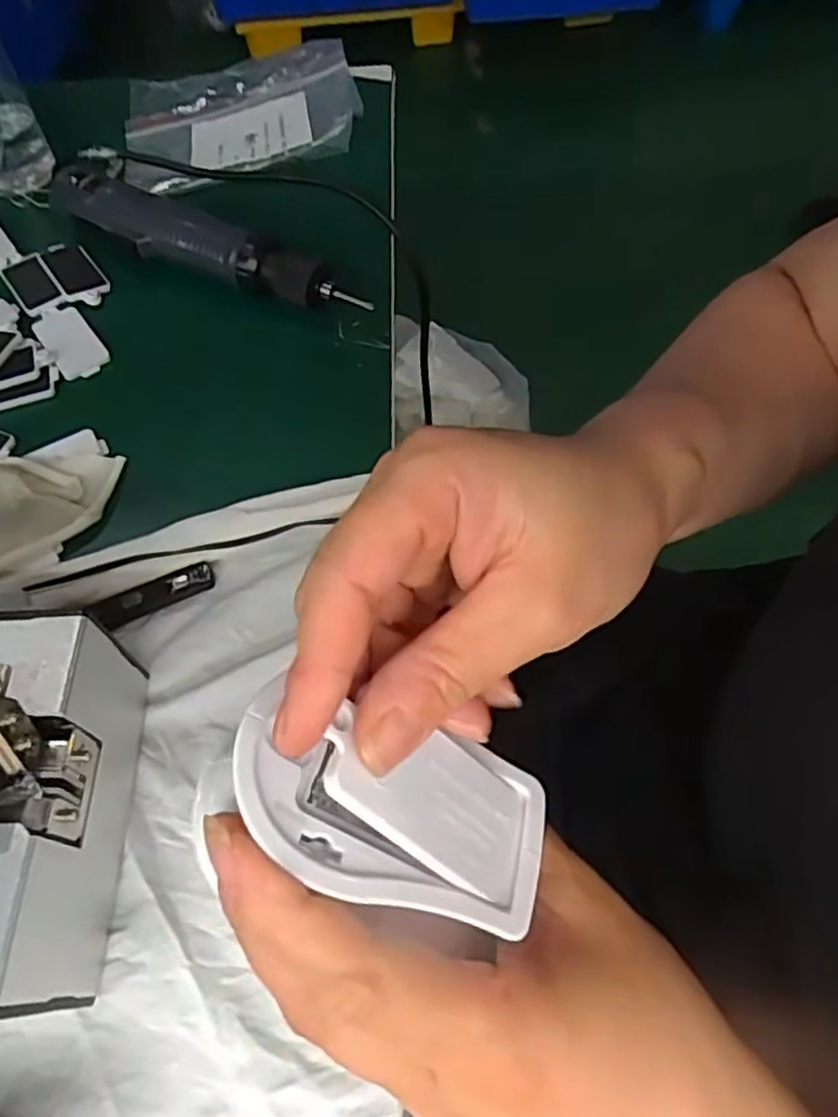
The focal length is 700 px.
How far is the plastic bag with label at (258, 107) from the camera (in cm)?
59.0
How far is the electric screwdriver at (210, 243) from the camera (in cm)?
47.9
